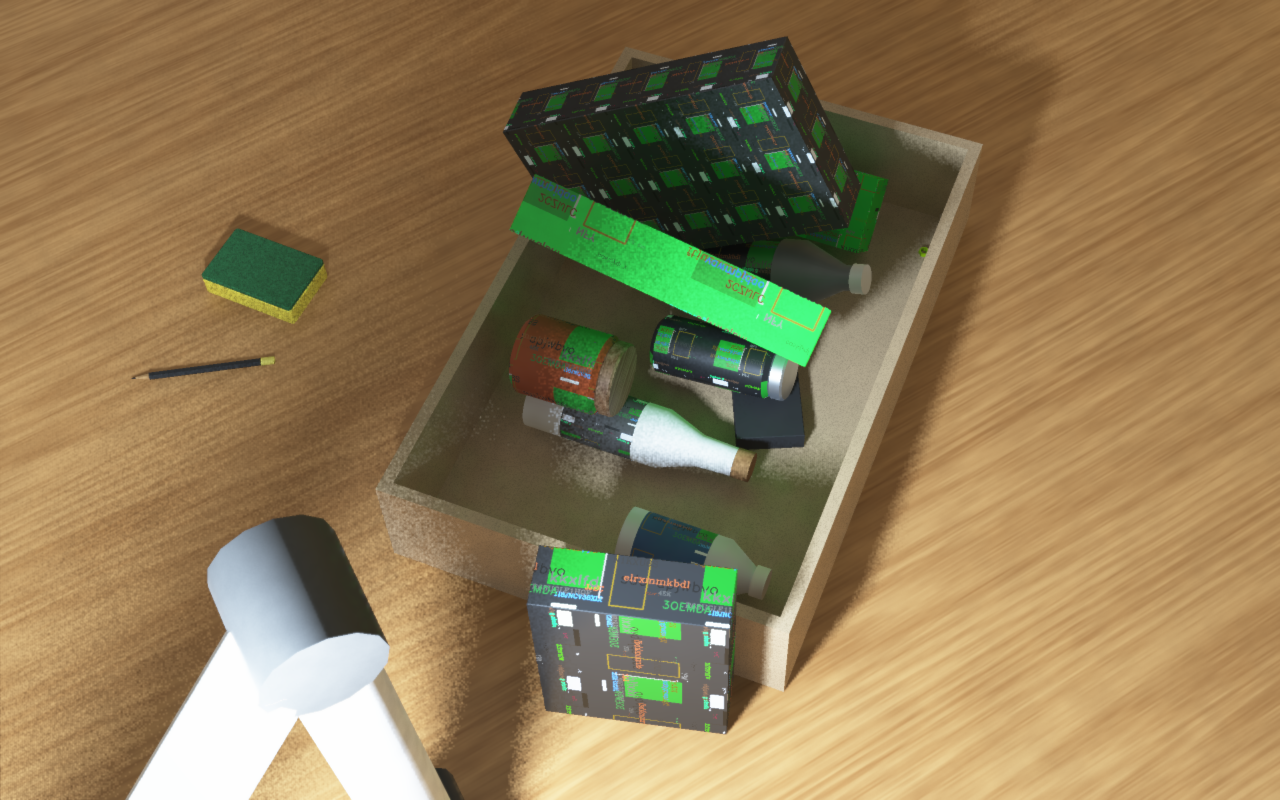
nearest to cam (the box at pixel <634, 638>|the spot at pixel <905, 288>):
box at pixel <634, 638>
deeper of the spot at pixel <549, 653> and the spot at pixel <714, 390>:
spot at pixel <714, 390>
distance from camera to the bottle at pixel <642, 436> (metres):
1.70
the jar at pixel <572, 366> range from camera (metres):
1.65
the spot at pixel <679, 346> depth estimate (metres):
1.74
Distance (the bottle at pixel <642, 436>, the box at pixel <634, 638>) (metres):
0.30
